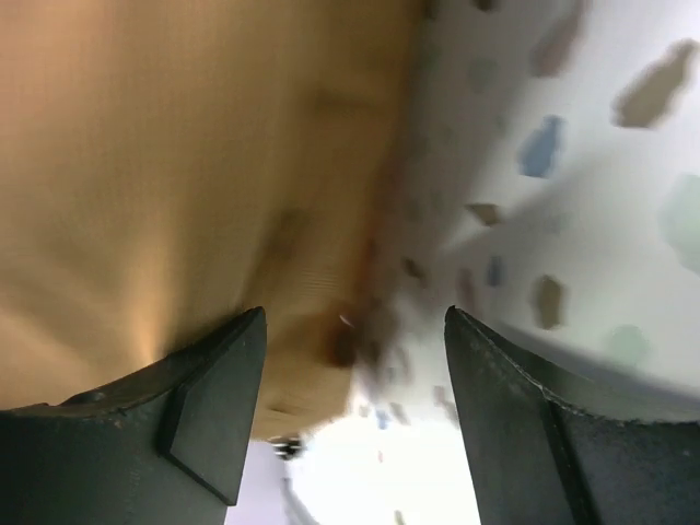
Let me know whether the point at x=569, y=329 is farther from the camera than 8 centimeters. Yes
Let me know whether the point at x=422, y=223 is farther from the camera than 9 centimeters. Yes
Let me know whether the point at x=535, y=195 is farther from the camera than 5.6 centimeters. Yes
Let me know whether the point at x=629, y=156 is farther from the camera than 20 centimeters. No
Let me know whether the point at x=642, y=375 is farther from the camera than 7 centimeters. Yes
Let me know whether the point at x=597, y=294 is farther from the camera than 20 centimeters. No
